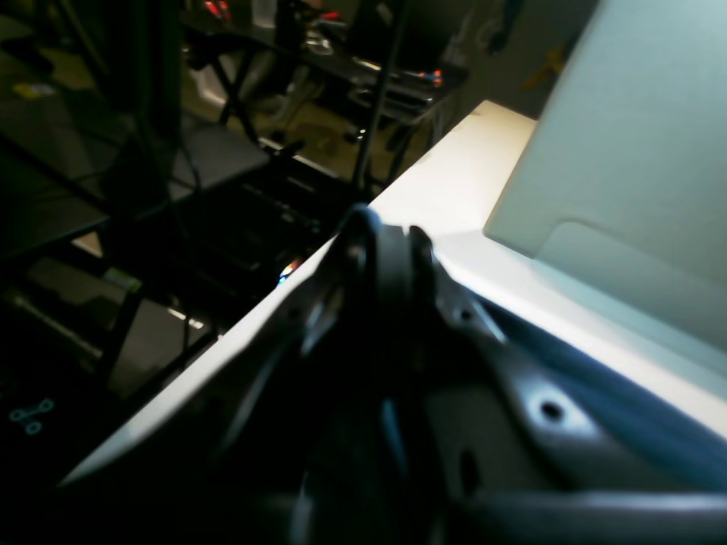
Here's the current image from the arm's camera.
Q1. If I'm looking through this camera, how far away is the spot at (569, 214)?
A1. 28.1 inches

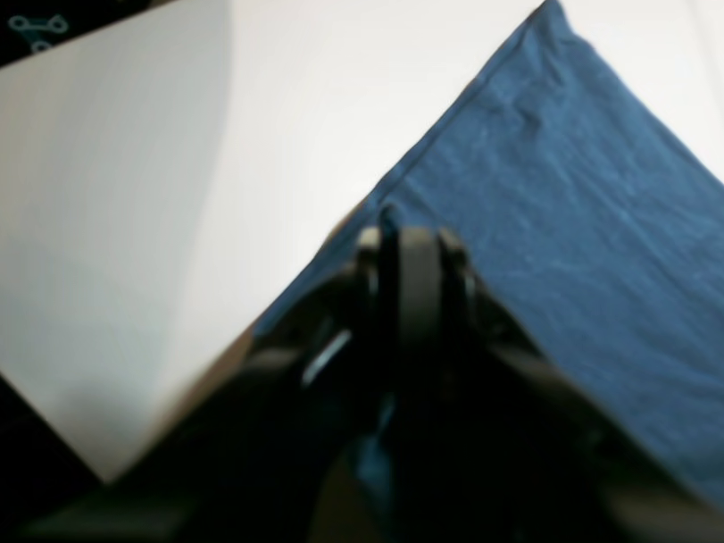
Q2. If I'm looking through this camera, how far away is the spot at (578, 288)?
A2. 11.4 inches

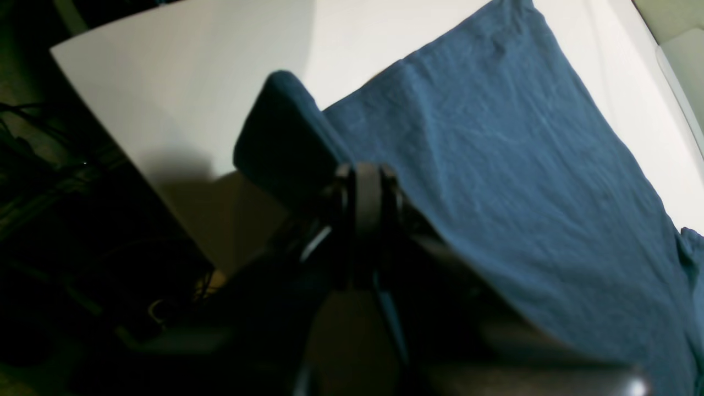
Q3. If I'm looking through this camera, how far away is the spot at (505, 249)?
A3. 10.7 inches

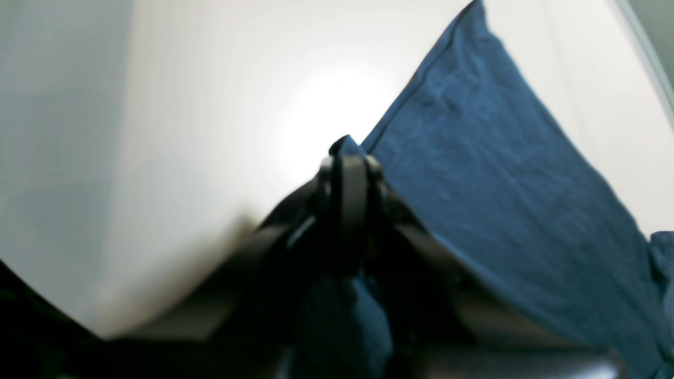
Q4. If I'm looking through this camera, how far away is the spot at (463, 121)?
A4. 9.8 inches

